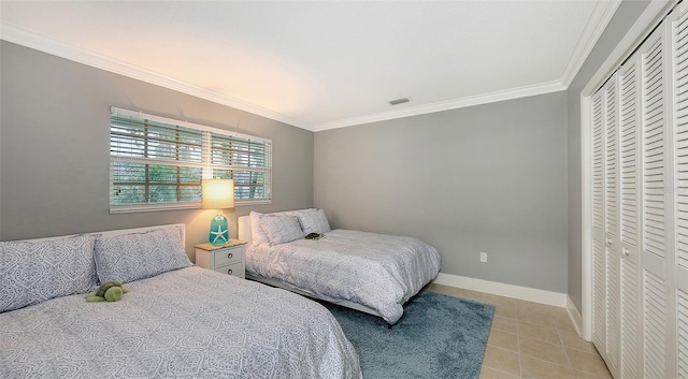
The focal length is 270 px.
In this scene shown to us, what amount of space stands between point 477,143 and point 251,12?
2884 millimetres

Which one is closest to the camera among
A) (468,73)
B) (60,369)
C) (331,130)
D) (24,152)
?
(60,369)

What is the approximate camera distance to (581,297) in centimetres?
242

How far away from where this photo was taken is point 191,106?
302 cm

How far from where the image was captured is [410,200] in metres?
3.87

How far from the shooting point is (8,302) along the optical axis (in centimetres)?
154

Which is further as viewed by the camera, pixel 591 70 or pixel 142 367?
pixel 591 70

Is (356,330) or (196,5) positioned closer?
(196,5)

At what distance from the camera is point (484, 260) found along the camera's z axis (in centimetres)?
336

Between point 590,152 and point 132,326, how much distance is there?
339cm

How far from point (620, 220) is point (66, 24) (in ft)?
13.0

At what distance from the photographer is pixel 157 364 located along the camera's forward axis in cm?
105

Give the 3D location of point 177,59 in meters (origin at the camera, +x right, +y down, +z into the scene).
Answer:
(-1.48, -1.16, 2.38)

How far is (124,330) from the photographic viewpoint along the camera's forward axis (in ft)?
4.29

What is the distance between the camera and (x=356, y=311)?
9.18 ft

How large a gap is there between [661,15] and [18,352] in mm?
3239

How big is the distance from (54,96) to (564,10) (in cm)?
382

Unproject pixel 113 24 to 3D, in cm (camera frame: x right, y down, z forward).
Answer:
(-164, -117, 189)

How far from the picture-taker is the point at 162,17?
1.82m

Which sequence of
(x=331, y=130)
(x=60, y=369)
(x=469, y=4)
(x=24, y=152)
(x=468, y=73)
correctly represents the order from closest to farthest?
1. (x=60, y=369)
2. (x=469, y=4)
3. (x=24, y=152)
4. (x=468, y=73)
5. (x=331, y=130)

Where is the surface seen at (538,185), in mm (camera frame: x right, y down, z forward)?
(2210, -49, 3035)

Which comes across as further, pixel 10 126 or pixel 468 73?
pixel 468 73

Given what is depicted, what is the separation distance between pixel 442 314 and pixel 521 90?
265 cm
